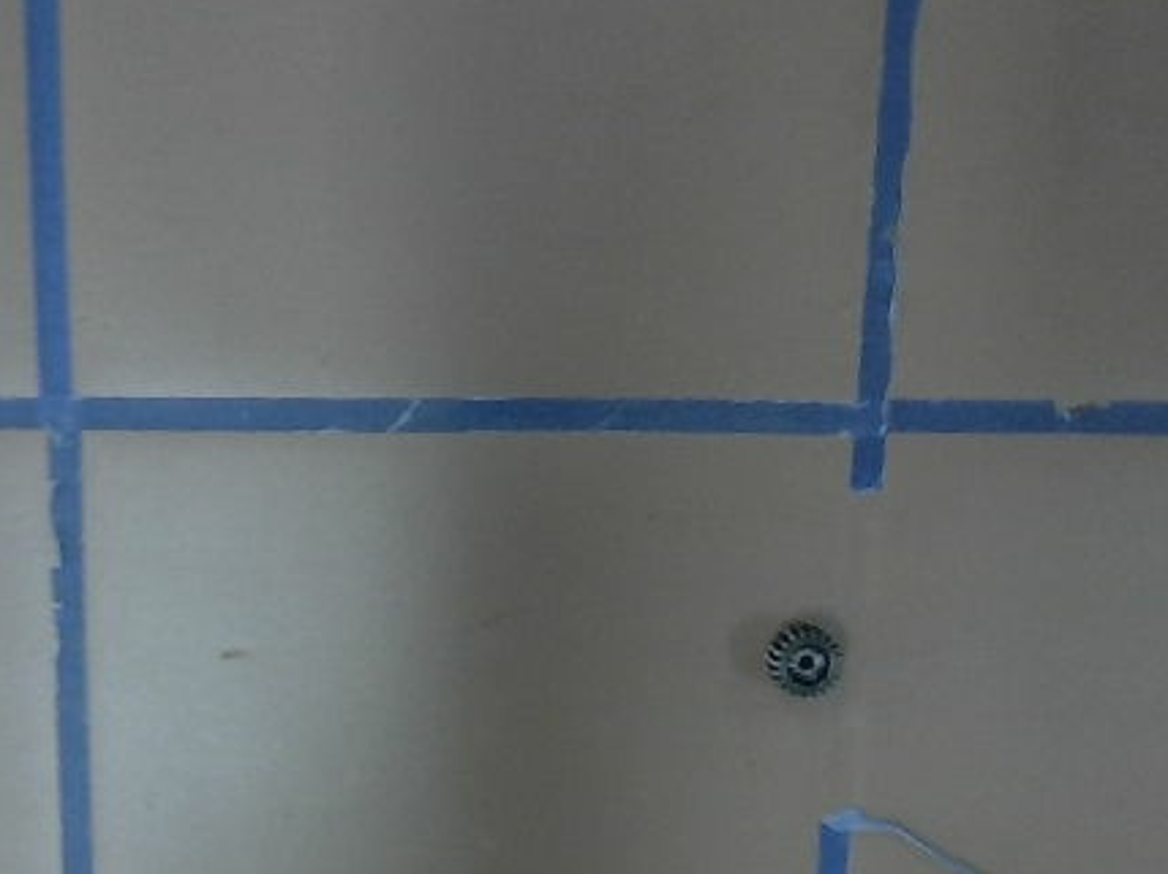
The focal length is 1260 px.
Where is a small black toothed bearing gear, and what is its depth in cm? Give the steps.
Position in the image: (804, 662)
Edge pixels: (766, 658), (842, 658)
Span in the image = 842 - 766 = 76 px
Real span: about 2.3 cm
Distance from the camera = focal length * real span / span in the image = 1260 * 2.3 / 76 = 38.1 cm
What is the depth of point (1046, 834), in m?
0.402
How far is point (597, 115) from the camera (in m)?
0.363
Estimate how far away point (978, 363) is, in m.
0.376
